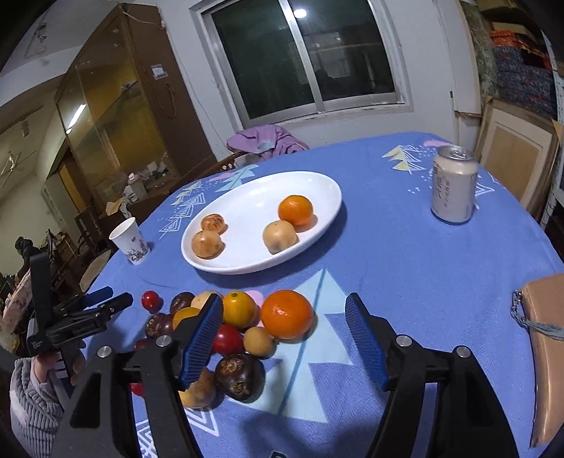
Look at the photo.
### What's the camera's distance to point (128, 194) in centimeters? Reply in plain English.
126.5 cm or so.

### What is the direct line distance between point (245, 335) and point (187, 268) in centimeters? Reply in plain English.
I get 19.2 cm.

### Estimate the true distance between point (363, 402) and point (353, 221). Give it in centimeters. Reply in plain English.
Straight line: 22.8 cm.

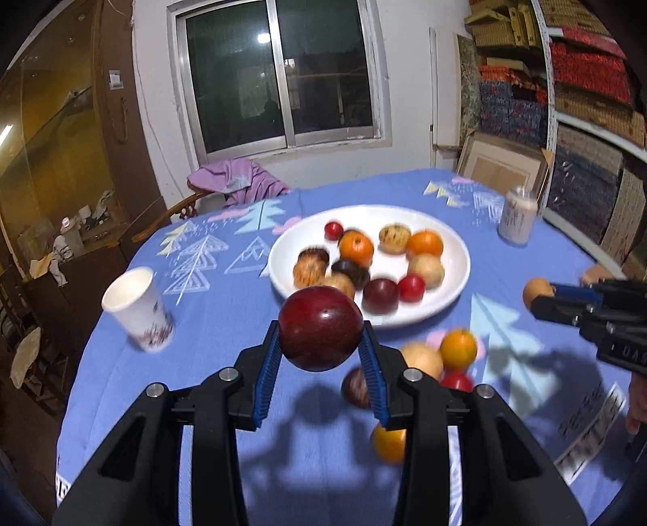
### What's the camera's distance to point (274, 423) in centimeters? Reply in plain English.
17.6 cm or so.

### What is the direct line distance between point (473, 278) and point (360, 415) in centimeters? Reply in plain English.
I get 23.1 cm.

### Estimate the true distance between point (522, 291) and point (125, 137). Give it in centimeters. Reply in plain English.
Straight line: 145.0 cm.

